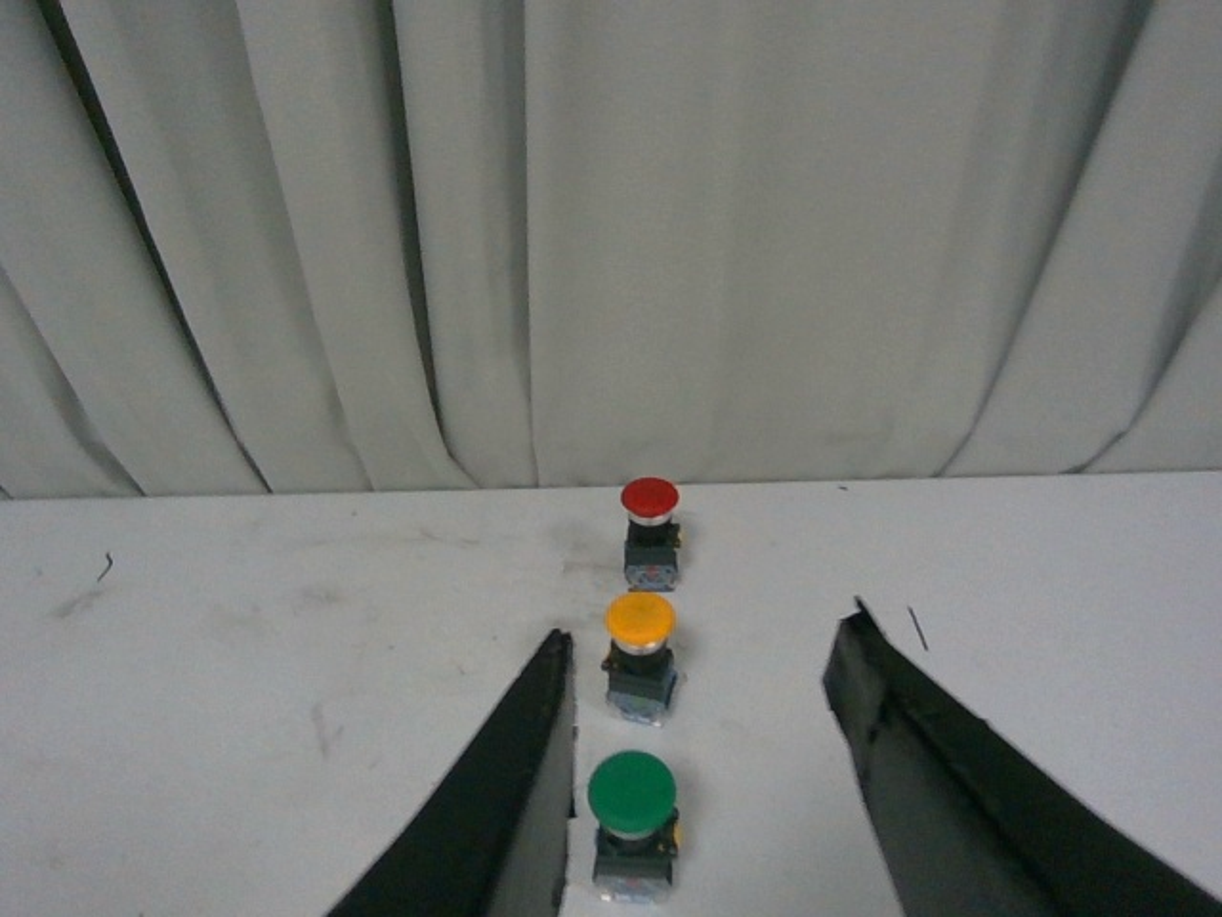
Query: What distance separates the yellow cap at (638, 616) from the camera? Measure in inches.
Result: Approx. 16.0 in.
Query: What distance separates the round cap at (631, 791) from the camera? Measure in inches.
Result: Approx. 12.6 in.
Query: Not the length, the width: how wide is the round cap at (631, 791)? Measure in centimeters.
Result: Approx. 3.6 cm.
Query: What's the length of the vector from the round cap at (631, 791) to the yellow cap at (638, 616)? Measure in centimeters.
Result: Approx. 10.3 cm.
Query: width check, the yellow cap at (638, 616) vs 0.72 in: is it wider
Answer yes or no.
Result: Yes.
